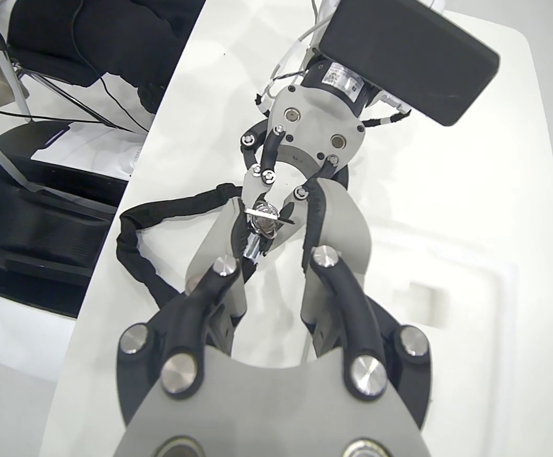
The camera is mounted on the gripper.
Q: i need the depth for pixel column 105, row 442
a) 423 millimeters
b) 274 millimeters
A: b
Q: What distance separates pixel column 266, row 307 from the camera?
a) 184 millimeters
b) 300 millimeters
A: b
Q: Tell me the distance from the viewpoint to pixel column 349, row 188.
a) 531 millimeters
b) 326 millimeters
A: b
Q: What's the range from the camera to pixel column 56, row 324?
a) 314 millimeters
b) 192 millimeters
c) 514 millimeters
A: c
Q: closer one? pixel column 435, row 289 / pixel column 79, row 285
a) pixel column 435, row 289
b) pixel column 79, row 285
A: a
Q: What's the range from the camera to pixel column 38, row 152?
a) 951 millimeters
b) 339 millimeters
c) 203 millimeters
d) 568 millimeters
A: d
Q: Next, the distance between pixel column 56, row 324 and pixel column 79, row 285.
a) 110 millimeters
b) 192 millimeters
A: a
